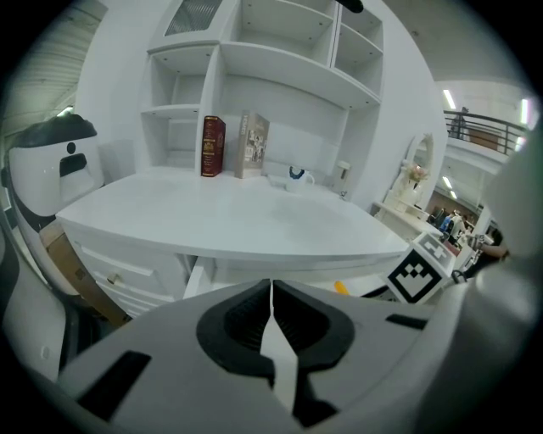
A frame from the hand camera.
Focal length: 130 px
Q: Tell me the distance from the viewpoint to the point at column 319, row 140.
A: 65.2 centimeters
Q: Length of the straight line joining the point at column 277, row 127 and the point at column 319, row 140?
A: 25.7 centimeters
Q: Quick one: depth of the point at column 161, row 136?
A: 45.0 centimeters
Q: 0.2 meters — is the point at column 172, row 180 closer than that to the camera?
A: No
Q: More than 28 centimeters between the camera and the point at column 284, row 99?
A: Yes
